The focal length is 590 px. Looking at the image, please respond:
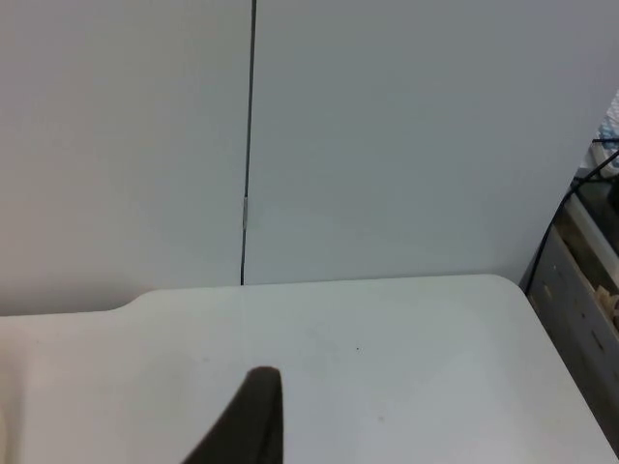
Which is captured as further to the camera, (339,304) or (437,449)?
(339,304)

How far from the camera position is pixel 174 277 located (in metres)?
0.736

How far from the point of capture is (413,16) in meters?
0.553

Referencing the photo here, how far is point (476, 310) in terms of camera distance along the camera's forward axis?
781 millimetres

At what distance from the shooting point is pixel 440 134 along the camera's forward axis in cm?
65.6

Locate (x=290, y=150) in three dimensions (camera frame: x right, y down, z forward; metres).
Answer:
(-0.019, -0.106, 0.632)

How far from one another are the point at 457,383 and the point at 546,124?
12.32 inches

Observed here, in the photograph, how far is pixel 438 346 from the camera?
2.379 feet

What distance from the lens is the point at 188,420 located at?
24.11 inches

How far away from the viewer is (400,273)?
81.0cm

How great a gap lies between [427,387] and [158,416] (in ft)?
0.979

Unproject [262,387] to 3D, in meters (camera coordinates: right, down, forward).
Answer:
(-0.008, 0.024, 0.104)

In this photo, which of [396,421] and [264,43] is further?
[396,421]

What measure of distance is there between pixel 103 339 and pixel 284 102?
0.339m

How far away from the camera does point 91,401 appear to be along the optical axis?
2.022 feet

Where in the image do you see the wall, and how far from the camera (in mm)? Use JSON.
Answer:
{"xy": [387, 145], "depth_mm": 652}

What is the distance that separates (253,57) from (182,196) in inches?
7.07
